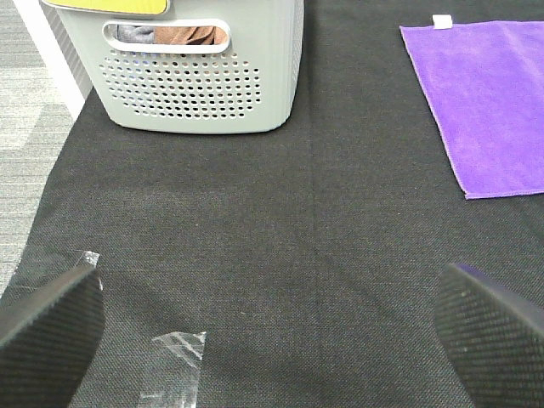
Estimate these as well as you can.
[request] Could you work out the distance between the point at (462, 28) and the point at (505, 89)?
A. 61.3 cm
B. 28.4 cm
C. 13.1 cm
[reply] C
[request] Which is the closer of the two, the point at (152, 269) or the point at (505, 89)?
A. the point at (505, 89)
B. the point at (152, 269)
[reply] B
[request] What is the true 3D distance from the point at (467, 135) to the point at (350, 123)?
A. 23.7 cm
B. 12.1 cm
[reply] B
